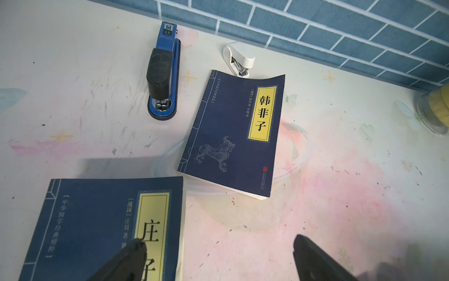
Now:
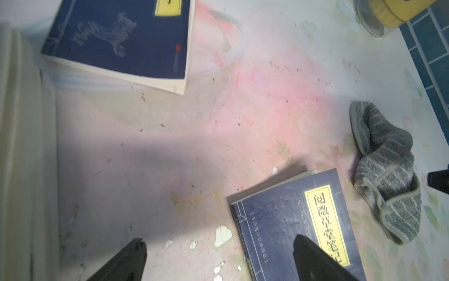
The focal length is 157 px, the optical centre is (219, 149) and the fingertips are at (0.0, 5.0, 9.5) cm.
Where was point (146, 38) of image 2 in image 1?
[241, 157]
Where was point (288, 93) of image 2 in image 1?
[348, 198]
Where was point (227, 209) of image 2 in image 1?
out of view
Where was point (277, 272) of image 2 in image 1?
out of view
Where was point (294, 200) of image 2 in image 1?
out of view
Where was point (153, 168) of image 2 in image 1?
[237, 265]
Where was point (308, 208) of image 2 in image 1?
out of view
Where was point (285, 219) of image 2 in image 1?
out of view
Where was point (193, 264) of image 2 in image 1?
out of view
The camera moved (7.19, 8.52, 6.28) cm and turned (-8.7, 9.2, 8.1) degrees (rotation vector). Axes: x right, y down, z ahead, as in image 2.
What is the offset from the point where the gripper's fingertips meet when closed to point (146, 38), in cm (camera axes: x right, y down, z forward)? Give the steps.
In image 1: (241, 157)
Lens distortion: small, but non-square pixels can throw off triangulation
Depth by eye ~ 16.8 cm
Right of the camera ~ -7.8 cm
Down from the camera ~ -11.1 cm
Offset = (right, down, depth) - fingertips = (-7.8, -11.1, 16.8) - (0.0, 5.0, 9.5) = (-7.8, -16.1, 7.3) cm
Between the fingers? no
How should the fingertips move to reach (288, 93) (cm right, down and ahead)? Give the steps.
In image 1: (348, 198)
Lens distortion: small, but non-square pixels can throw off triangulation
Depth by eye ~ 24.1 cm
Right of the camera ~ 10.7 cm
Down from the camera ~ -8.0 cm
Offset = (right, down, depth) - fingertips = (10.7, -8.0, 24.1) - (0.0, 5.0, 9.5) = (10.7, -13.0, 14.6) cm
Between the fingers? no
